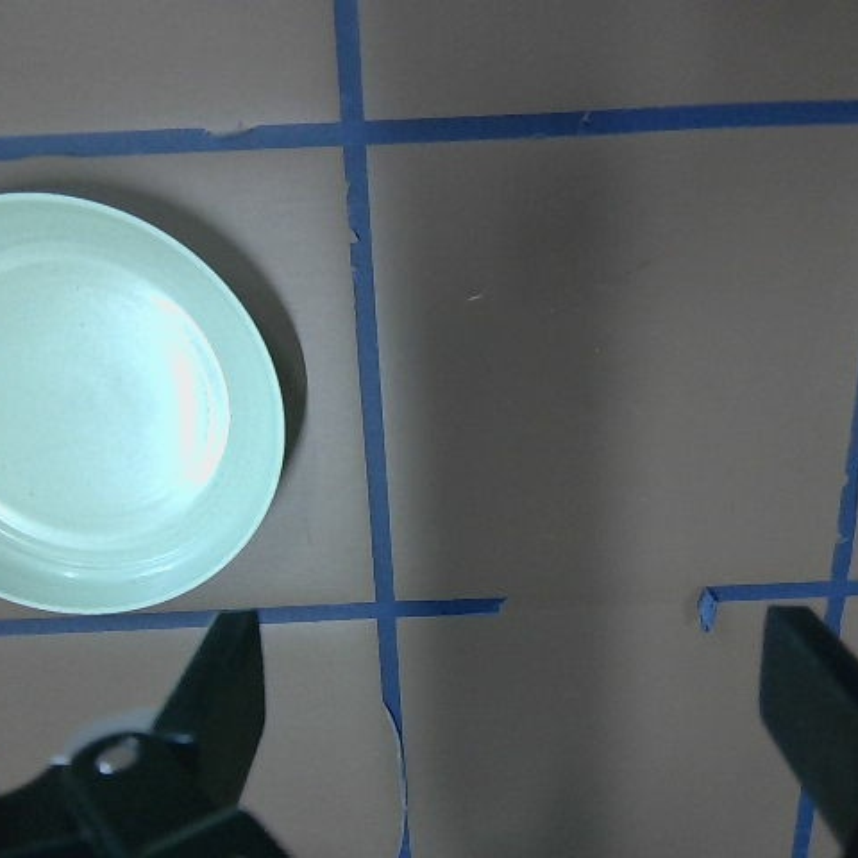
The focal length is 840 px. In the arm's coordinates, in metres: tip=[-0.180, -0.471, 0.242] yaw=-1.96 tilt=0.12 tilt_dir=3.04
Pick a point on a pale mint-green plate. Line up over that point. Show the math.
Pale mint-green plate: pixel (75, 420)
Spot straight below the gripper: (467, 343)
Gap right in the picture ≈ -0.186 m
Gap up in the picture ≈ -0.032 m
Picture right, in the arm's axes = (cos(yaw), sin(yaw)) = (cos(-1.96), sin(-1.96)) = (-0.379, -0.925)
Picture up, in the arm's axes = (-sin(yaw), cos(yaw)) = (0.925, -0.379)
Move = gap right × picture right + gap up × picture up = -0.186 × (-0.379, -0.925) + (-0.032) × (0.925, -0.379) = (0.041, 0.184) m
New position = tip + move = (-0.180, -0.471) + (0.041, 0.184) = (-0.139, -0.287) m
Distance to move = √(0.041² + 0.184²) = 0.189 m
Lined up before moving (within 0.02 m)? 0.189 ≥ 0.02, so no
